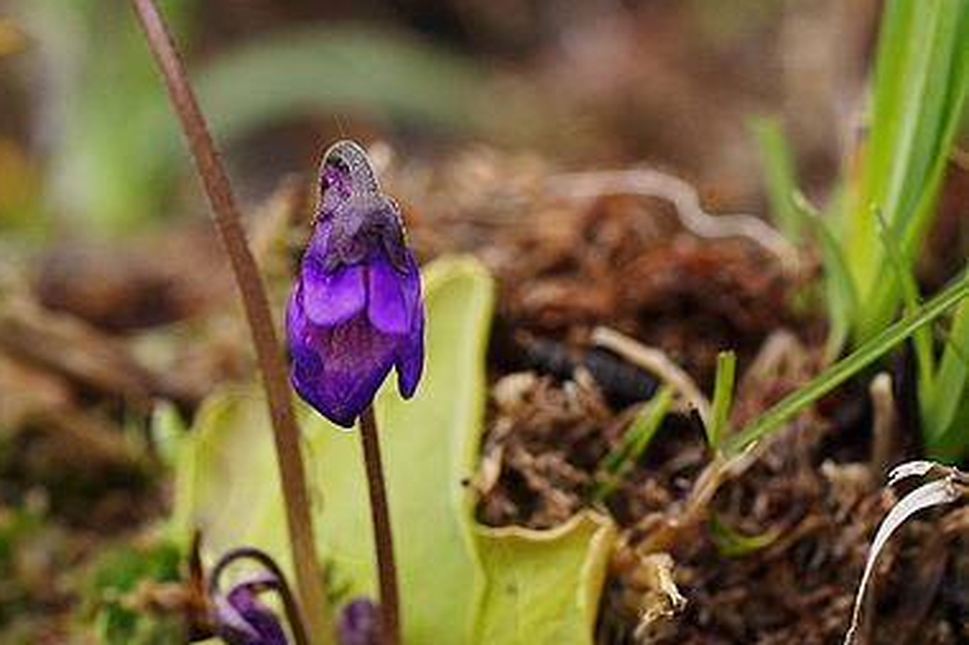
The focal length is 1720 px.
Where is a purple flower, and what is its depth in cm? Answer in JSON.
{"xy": [353, 297], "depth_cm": 10.6}
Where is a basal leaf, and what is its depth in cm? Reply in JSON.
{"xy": [340, 485], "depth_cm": 14.1}
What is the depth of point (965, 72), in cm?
12.3
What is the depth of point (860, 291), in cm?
14.1
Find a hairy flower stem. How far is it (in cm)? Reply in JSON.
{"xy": [263, 332], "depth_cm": 11.8}
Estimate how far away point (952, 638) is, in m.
0.129
